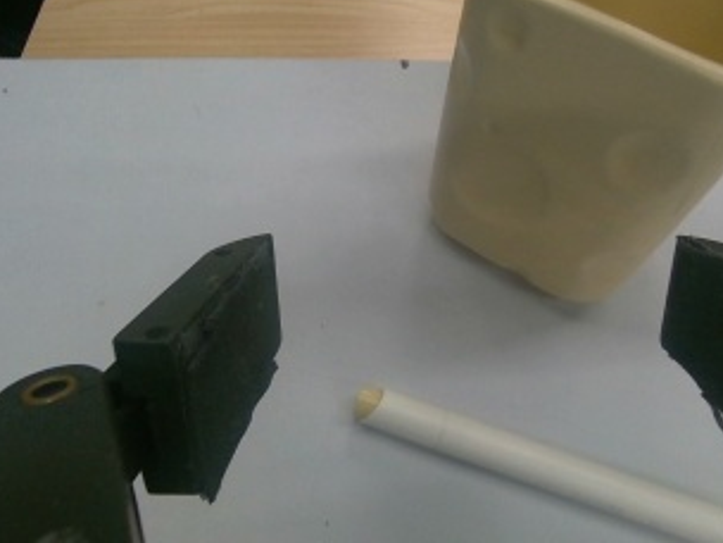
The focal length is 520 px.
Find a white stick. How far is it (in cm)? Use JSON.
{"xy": [543, 465], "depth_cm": 16.2}
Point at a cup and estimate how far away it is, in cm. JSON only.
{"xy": [626, 70], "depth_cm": 11.8}
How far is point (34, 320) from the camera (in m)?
0.18
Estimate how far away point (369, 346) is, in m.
0.18
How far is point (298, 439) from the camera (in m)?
0.17
